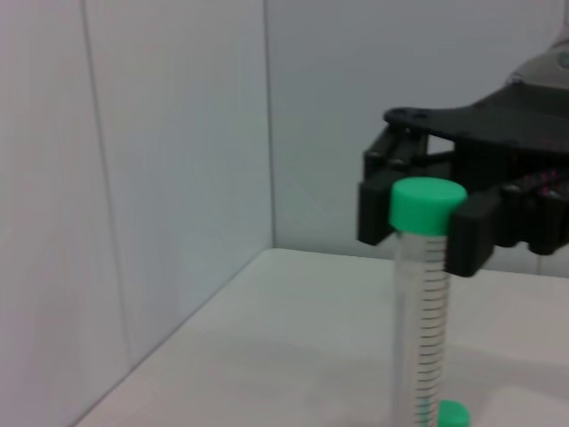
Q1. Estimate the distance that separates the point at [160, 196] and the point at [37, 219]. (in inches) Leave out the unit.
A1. 7

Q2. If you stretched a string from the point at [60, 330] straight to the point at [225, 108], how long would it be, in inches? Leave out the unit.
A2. 14

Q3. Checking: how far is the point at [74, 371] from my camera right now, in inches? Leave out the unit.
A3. 18

